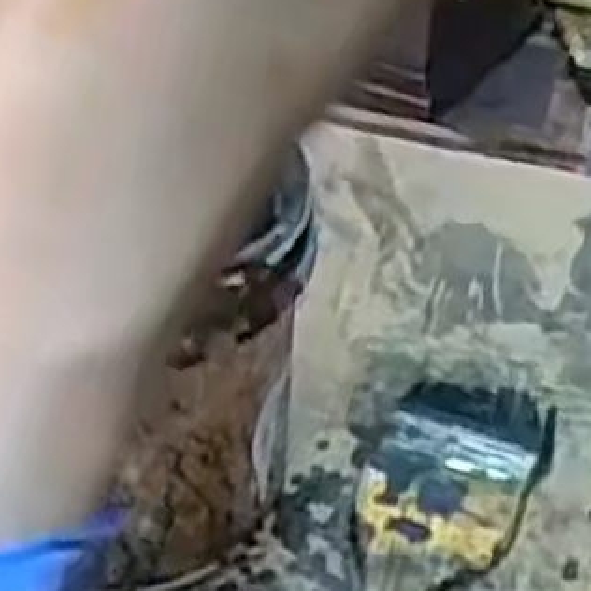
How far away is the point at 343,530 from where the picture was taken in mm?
645

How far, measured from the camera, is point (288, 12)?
0.615 ft

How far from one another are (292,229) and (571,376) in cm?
22.4

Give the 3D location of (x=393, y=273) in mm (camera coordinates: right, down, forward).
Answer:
(54, -12, 777)

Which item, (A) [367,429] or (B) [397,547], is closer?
(B) [397,547]

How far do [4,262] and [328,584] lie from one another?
46.1cm

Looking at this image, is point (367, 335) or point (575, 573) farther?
point (367, 335)

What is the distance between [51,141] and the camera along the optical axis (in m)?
0.184

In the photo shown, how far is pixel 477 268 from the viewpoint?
769mm

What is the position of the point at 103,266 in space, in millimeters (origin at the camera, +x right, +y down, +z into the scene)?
(-25, -4, 183)

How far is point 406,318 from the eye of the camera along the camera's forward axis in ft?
2.490

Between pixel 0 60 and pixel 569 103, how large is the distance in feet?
2.873

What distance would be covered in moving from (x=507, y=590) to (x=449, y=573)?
26 millimetres

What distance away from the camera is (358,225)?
0.792m

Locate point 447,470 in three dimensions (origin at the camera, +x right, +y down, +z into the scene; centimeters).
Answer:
(7.2, 8.2, 66.7)

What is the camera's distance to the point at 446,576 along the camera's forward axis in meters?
0.622

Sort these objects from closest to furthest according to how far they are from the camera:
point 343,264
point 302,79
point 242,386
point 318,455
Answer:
point 302,79, point 242,386, point 318,455, point 343,264

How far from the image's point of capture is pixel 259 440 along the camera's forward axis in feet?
2.048

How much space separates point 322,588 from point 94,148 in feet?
1.516

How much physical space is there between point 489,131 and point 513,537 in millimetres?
400

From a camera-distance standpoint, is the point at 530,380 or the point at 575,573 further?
the point at 530,380

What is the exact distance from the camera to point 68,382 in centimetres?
18.0

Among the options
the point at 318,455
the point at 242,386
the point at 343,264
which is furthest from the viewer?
the point at 343,264
